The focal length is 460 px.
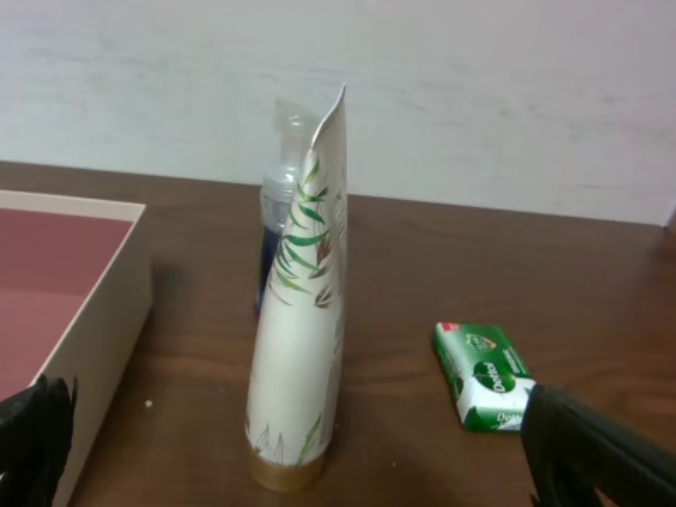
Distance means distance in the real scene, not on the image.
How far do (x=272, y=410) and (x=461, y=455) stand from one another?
144 millimetres

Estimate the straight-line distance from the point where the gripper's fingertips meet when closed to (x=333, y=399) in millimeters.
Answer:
146

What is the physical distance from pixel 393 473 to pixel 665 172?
0.60 meters

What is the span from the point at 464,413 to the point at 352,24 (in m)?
0.42

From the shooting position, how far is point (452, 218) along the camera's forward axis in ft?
2.02

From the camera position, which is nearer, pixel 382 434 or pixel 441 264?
pixel 382 434

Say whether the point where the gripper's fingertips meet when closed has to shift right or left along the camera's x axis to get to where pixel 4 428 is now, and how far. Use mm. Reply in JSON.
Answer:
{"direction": "left", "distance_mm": 45}

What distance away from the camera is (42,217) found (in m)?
0.32

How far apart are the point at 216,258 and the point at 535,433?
389 mm

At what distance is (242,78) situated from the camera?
0.54 metres

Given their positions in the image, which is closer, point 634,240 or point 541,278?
point 541,278

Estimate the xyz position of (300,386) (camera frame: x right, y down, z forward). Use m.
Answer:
(-0.018, 0.063, 0.216)

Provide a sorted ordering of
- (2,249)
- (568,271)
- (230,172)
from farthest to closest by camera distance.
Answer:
(230,172), (568,271), (2,249)

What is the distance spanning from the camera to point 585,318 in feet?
1.51

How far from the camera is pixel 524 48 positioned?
0.55 metres

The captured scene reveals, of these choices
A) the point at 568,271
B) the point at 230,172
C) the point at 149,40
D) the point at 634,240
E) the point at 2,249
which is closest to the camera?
the point at 2,249

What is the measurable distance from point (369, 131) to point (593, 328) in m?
0.33

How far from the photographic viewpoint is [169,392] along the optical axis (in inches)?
11.84

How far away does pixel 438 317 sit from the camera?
42.3 cm

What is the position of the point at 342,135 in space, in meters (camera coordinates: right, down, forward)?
(0.002, -0.048, 0.189)

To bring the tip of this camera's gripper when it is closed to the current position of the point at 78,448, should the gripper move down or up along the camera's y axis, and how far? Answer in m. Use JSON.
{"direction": "down", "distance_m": 0.069}

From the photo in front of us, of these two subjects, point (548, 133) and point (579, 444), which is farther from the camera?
point (548, 133)

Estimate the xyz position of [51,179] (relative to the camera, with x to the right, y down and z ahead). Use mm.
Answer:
(-360, -93, 539)

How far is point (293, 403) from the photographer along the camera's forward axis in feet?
0.72

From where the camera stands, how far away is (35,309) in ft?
1.12

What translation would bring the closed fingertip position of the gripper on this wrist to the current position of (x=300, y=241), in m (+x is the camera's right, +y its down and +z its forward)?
(-0.007, -0.039, 0.097)

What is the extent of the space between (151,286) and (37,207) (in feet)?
0.33
